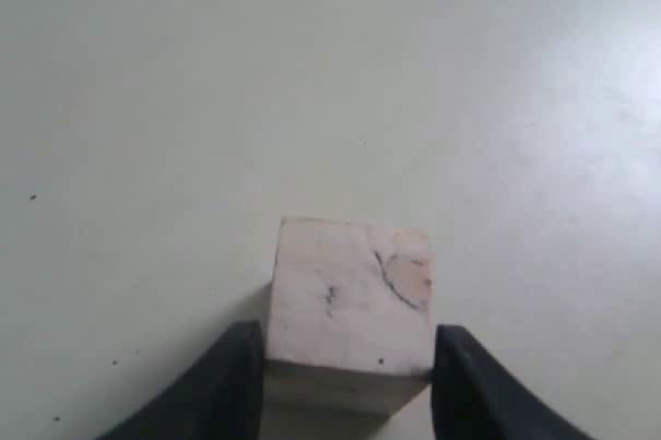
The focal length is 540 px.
Q1. you need to point at the small wood cube - up or down in your camera picture?
A1. up

Q2. how far away is the small wood cube from the camera in this shot
In centimeters, please.
A2. about 11.2 cm

